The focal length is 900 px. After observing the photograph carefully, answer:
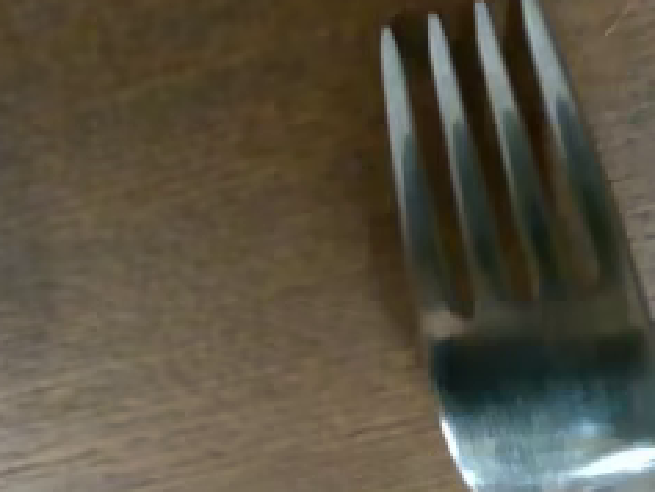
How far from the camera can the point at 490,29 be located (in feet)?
0.334

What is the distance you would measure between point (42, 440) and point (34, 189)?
3.7 centimetres

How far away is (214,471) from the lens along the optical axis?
12.9 cm

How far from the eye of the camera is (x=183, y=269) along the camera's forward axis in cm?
11.9

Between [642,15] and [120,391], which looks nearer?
[642,15]

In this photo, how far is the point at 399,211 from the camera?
111mm

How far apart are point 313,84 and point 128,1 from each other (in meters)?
0.023

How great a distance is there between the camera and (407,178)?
0.351ft

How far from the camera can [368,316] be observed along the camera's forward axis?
4.62 inches

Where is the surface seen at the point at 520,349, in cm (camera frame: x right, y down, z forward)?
(2.3, 1.2, 10.2)

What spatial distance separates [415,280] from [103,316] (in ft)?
0.142

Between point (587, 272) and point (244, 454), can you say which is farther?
point (244, 454)

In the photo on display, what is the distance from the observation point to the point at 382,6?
10.4 cm

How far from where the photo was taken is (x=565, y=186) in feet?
0.335

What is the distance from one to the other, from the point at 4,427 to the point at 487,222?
7.5 cm

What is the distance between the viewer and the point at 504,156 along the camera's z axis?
103 millimetres

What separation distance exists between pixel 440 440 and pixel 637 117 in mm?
51

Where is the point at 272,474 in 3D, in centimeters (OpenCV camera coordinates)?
(-0.7, 3.2, 12.8)

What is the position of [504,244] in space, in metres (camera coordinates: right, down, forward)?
(0.021, 0.000, 0.106)

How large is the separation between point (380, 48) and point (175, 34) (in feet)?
0.079
